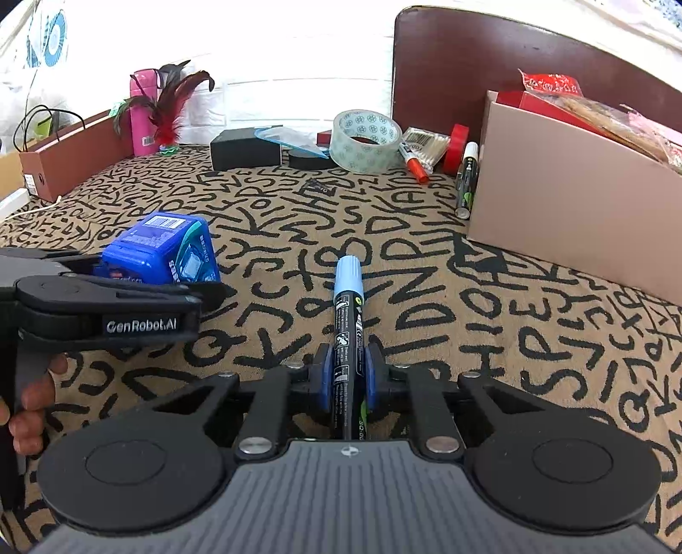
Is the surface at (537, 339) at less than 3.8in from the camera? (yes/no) No
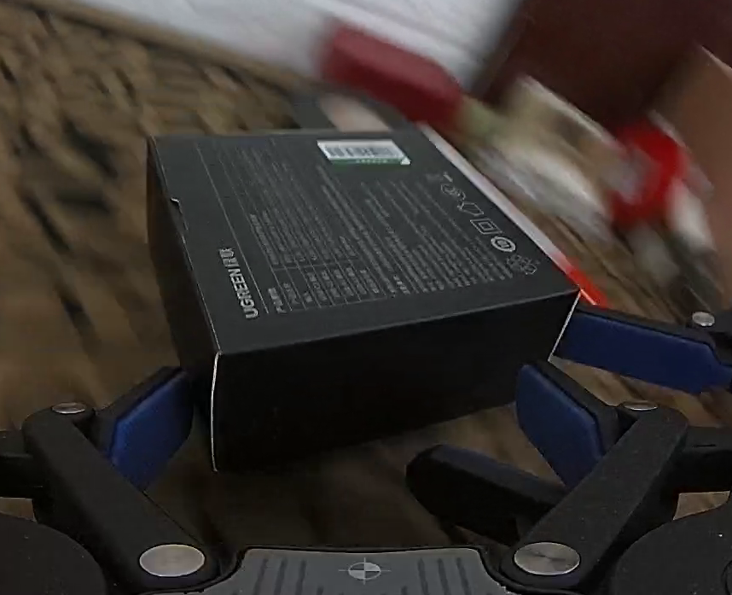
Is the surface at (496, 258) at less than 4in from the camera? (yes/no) No
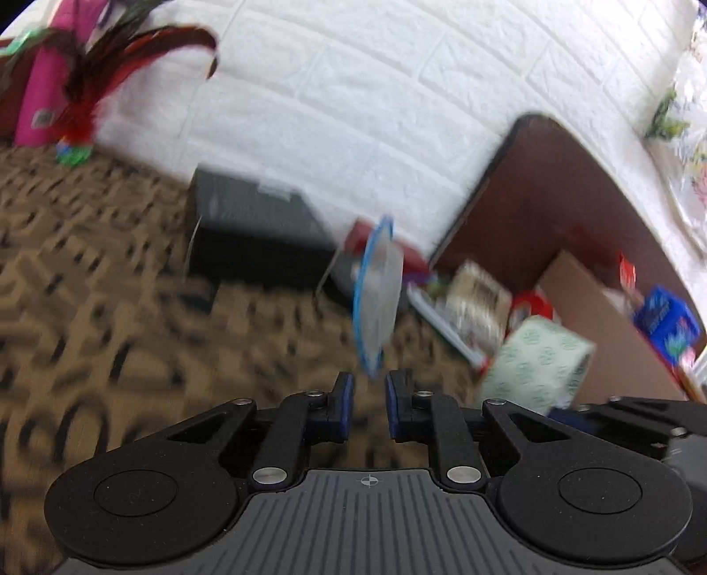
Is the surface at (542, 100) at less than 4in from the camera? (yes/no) No
